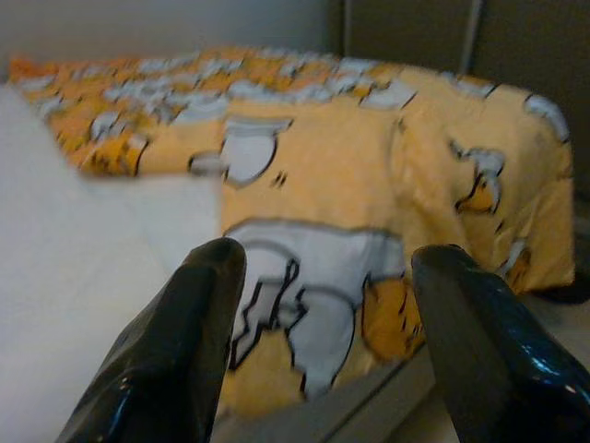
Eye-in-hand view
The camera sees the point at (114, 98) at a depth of 85.8 centimetres.
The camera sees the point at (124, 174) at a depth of 55.1 centimetres.
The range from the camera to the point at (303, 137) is 51.2 centimetres.
